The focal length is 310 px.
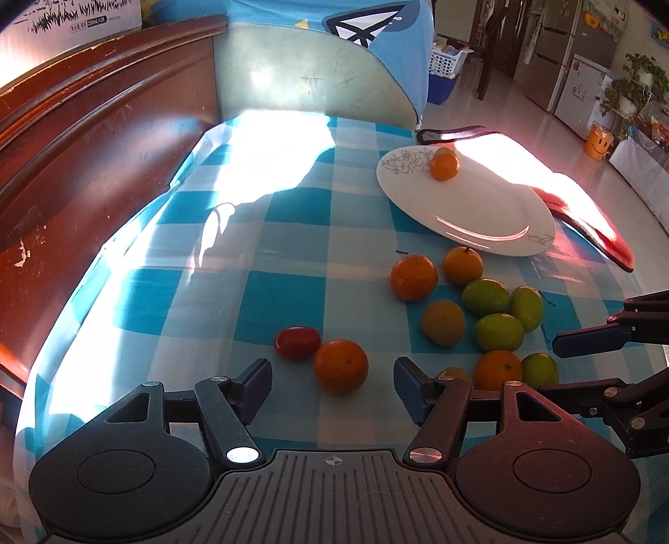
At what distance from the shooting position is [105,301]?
0.639ft

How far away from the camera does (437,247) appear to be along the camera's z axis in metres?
0.251

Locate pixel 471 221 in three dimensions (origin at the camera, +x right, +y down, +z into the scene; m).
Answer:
(0.129, -0.064, 0.272)

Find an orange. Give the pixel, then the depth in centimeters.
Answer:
[341, 365], 15.9 centimeters

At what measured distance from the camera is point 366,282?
0.223 m

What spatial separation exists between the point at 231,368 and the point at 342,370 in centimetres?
6.7

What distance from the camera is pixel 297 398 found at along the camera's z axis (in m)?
0.167

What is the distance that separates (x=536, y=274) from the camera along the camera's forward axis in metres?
0.242

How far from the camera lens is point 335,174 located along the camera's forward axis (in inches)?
12.42

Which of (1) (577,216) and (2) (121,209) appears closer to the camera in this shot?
(2) (121,209)

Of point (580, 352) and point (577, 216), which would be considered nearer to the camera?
point (580, 352)

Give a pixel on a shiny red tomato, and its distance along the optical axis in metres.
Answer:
(297, 342), 0.175 metres

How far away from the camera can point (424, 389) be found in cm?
10.3

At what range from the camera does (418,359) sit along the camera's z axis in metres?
0.187

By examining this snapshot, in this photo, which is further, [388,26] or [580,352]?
[388,26]

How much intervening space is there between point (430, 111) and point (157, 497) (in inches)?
70.62

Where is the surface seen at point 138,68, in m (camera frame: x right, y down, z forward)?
(-0.175, -0.196, 0.182)

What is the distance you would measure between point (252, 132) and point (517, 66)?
13.315ft

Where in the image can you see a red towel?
(602,234)

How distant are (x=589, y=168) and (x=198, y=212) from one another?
2.275m
